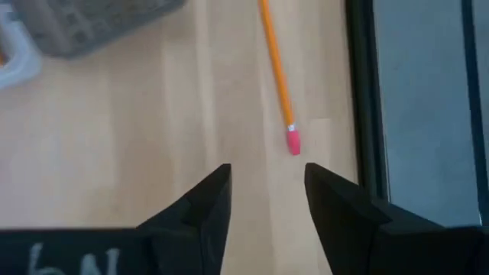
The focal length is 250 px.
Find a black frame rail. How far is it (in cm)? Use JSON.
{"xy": [359, 99], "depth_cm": 25.5}
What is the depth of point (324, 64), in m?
0.255
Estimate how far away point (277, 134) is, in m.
0.248
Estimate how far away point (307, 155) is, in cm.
25.3
